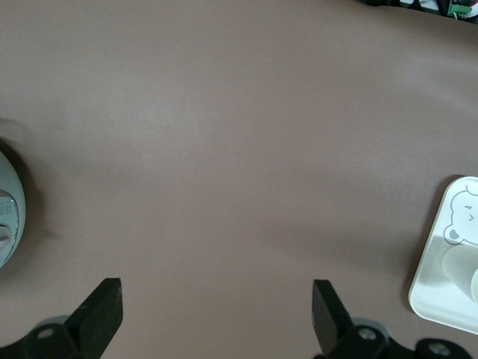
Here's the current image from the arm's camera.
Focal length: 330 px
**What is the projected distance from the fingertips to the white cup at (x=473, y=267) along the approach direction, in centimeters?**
Roughly 23.7 cm

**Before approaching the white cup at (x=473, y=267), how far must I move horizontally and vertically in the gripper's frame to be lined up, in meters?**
Right by 0.309 m, down by 0.077 m

